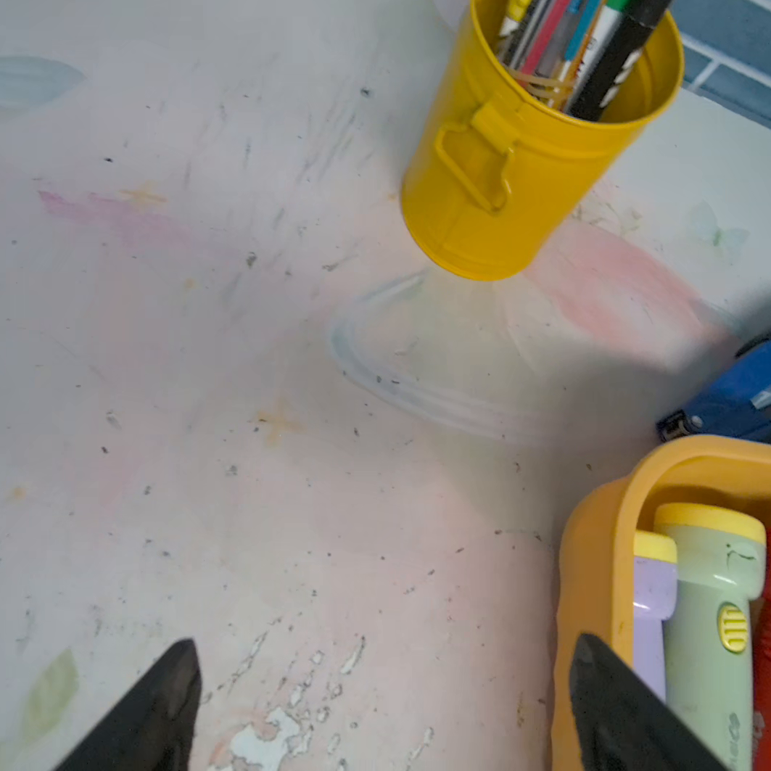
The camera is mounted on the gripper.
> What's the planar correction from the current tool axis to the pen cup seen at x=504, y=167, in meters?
Right 0.050 m / up 0.065 m.
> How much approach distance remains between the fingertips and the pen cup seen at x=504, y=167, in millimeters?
~156 mm.
